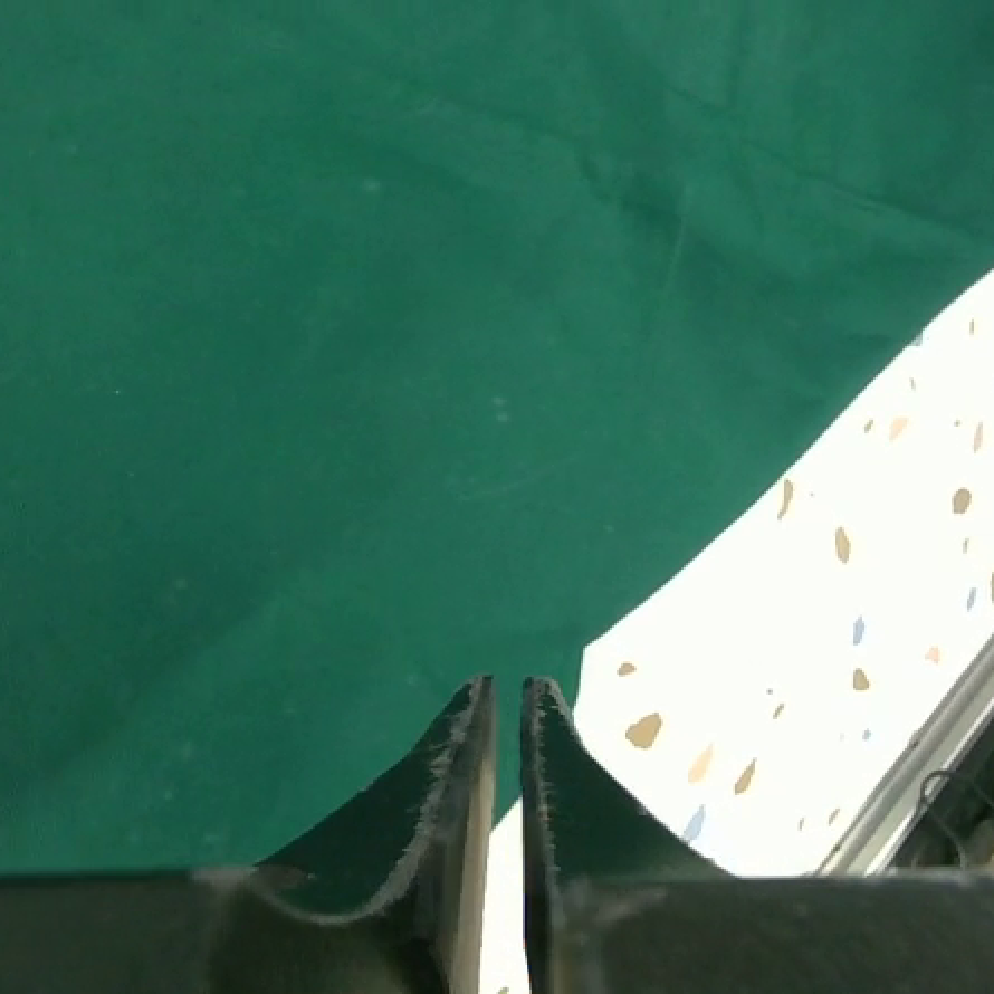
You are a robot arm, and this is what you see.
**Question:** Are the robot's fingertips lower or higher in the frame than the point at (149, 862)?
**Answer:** Higher

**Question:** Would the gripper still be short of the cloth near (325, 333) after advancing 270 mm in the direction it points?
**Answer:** No

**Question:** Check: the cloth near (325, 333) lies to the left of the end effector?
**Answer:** Yes

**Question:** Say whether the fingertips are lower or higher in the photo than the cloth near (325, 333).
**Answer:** Lower

